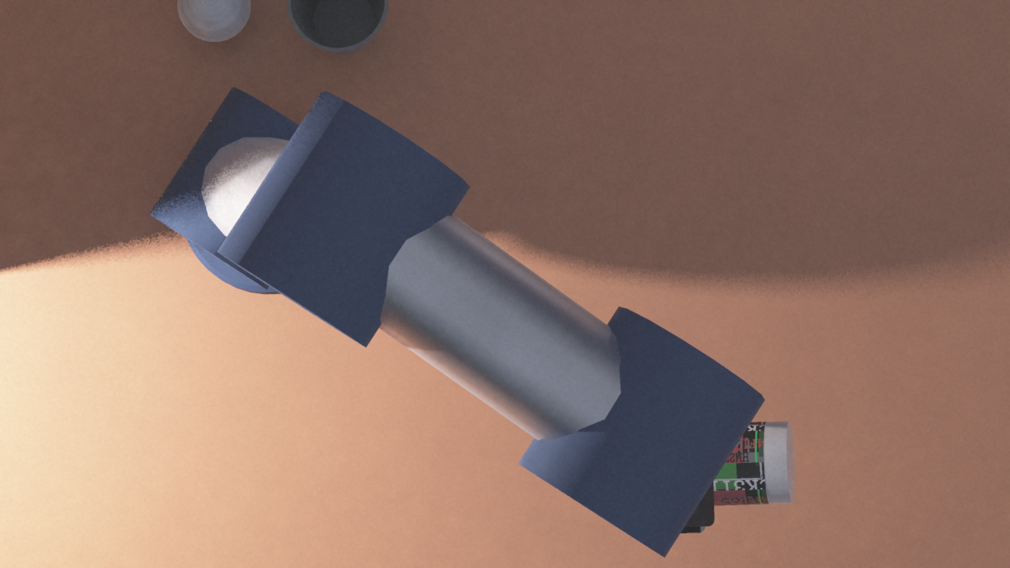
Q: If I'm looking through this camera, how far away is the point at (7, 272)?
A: About 6.9 feet.
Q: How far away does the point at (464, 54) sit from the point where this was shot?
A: The depth is 6.9 feet.
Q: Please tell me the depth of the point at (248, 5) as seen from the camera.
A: Approximately 6.8 feet.
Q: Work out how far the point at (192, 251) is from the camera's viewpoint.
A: The point at (192, 251) sits about 6.9 feet away.
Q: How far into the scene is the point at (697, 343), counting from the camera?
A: That's 6.9 feet.
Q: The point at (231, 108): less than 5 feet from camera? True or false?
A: False.
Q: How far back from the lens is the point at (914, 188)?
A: I'd estimate 6.9 feet.
